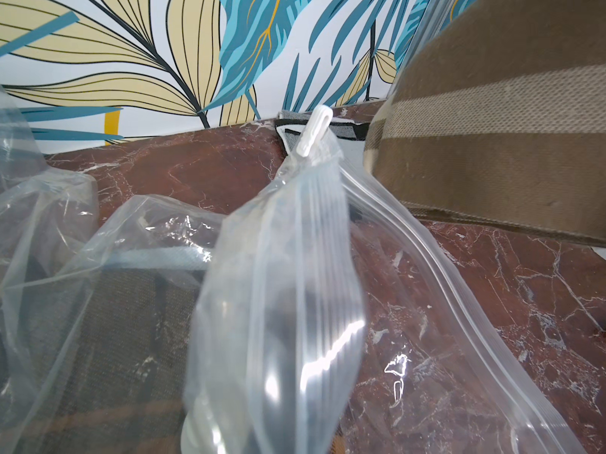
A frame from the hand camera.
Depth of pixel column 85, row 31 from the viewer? I'd estimate 11.3 in.
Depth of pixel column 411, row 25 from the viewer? I'd estimate 24.0 in.
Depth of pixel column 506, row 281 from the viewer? I'd estimate 15.4 in.
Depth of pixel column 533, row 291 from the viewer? I'd estimate 15.4 in.
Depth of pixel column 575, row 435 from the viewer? I'd estimate 11.0 in.
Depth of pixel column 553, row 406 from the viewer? I'd estimate 11.5 in.
